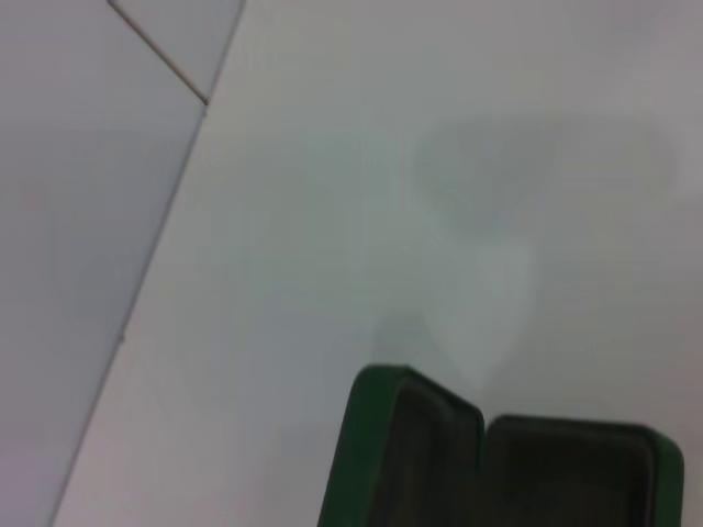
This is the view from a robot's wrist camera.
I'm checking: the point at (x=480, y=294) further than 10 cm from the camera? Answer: yes
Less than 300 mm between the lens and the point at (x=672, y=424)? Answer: yes
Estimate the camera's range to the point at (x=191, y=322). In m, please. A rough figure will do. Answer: 0.30 m from the camera.
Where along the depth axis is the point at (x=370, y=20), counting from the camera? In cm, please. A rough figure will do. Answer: The depth is 33 cm.
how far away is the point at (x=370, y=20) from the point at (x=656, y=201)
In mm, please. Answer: Looks like 162 mm.
